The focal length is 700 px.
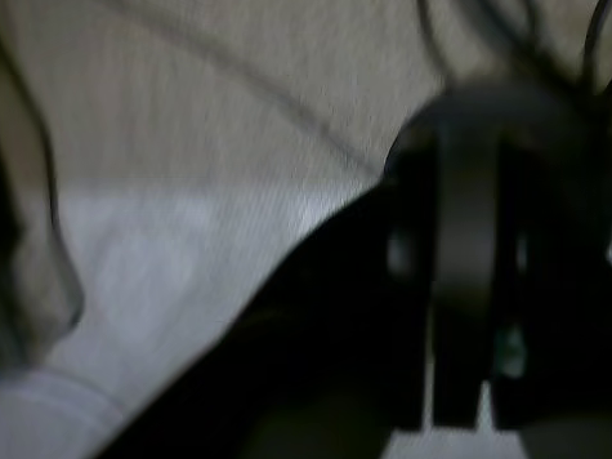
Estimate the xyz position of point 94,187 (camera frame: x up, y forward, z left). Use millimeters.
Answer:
(16, 283, 75)

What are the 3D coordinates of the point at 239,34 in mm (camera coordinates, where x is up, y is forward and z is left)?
(64, 239, 20)

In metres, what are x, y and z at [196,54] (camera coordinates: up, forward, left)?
(0.059, 0.248, 0.035)

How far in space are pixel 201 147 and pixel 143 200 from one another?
0.110 feet

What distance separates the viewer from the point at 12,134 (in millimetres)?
289

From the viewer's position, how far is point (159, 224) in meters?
0.277

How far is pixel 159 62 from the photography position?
10.02 inches

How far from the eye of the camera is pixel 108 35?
0.259 metres

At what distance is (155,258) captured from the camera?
28.3 cm

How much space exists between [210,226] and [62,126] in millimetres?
65

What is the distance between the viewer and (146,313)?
294mm

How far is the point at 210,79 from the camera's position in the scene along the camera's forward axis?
24.9 centimetres

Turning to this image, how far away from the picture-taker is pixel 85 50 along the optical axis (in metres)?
0.265

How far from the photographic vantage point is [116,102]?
0.267 meters
